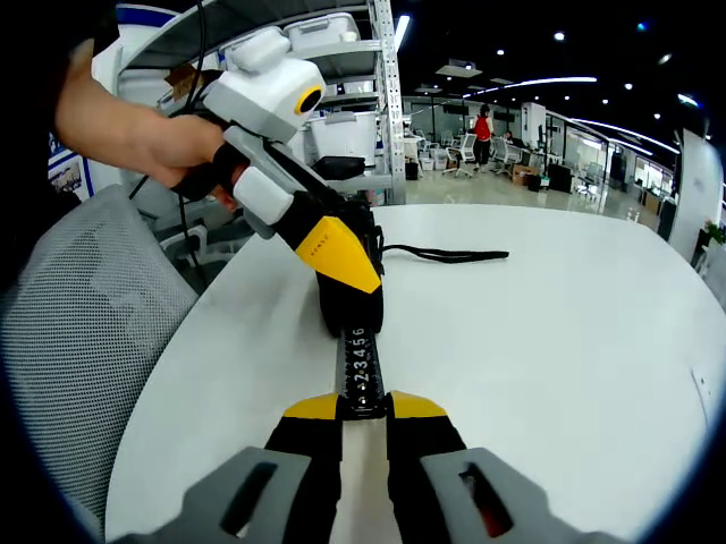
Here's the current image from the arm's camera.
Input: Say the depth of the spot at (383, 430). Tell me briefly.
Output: The camera is 12.0 cm from the spot at (383, 430).
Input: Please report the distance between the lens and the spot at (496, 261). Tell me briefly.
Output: Close to 25.4 cm.
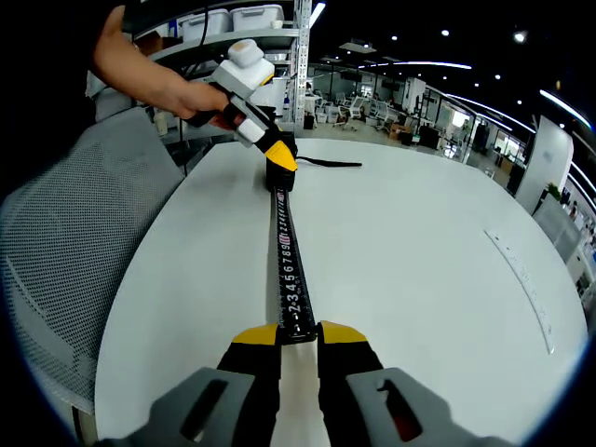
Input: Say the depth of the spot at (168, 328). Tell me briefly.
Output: The camera is 13.1 cm from the spot at (168, 328).
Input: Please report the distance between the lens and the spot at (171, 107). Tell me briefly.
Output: Close to 19.3 cm.
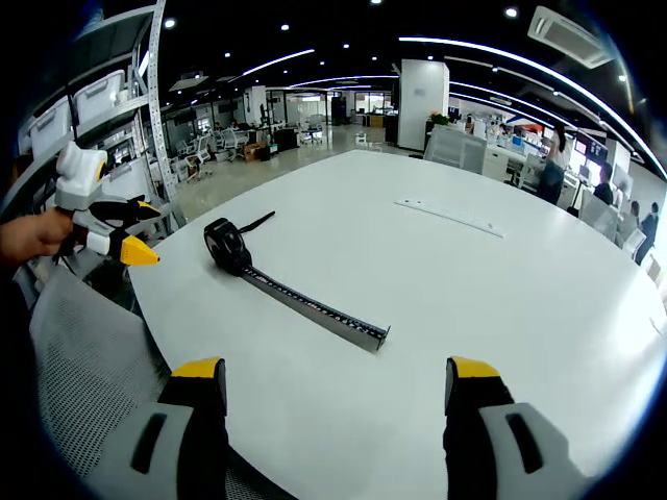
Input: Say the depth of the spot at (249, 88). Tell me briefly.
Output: The camera is 449.1 cm from the spot at (249, 88).
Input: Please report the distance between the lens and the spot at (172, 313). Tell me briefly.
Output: Close to 27.7 cm.
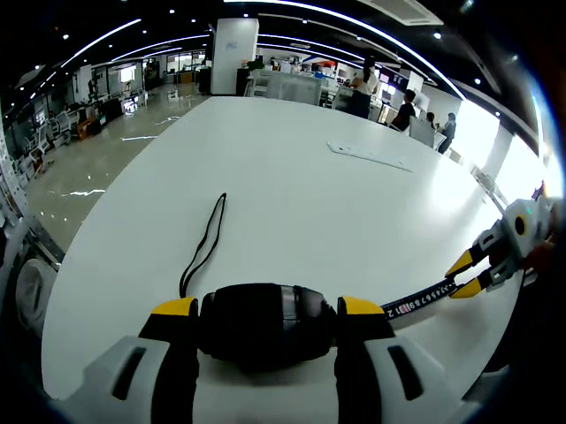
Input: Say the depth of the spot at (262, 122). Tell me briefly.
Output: The camera is 51.9 cm from the spot at (262, 122).
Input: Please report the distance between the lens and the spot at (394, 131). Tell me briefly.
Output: Close to 91.9 cm.
